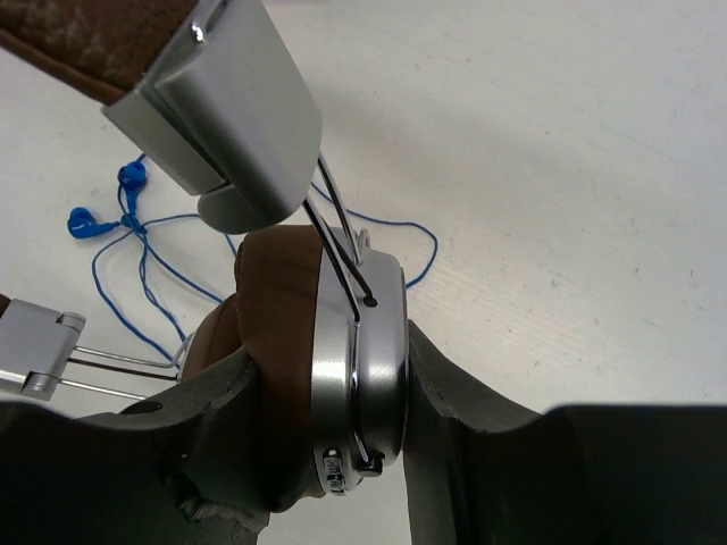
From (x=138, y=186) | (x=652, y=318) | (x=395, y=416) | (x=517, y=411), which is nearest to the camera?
(x=517, y=411)

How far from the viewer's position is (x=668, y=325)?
25.4 cm

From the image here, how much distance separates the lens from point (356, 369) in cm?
9.9

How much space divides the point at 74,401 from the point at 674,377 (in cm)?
36.3

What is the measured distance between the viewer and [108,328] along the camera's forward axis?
0.924ft

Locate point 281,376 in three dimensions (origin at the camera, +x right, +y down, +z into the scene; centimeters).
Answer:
(-1.8, 2.1, 9.7)

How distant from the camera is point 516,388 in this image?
25.8 centimetres

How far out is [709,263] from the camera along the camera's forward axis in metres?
0.256

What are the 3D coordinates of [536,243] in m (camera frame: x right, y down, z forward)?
(0.103, -0.021, 0.265)

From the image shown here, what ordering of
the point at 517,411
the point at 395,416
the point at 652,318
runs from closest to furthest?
the point at 517,411, the point at 395,416, the point at 652,318

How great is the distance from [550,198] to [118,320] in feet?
0.916

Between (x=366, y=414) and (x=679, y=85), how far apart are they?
0.294m

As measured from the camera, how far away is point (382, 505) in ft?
0.846

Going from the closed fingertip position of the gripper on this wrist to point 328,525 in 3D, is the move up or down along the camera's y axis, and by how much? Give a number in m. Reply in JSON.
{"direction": "down", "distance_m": 0.128}

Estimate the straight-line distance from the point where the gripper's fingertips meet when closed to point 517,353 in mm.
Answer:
149

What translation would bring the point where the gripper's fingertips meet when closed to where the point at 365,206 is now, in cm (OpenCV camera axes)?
(0.7, -6.2, 12.6)

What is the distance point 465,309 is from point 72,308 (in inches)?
9.83

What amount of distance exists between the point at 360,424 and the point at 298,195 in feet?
0.183

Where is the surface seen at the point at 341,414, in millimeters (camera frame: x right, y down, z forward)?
(-5, 29, 95)

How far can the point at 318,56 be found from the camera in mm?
287

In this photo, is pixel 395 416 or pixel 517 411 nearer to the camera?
pixel 517 411

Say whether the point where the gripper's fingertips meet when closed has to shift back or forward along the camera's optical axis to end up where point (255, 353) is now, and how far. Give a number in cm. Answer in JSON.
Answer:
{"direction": "back", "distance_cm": 4.5}

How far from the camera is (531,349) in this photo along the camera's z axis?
259mm

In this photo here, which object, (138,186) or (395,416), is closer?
(395,416)

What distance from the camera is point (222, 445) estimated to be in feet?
0.231

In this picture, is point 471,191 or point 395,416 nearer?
point 395,416

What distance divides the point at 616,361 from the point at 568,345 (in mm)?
28
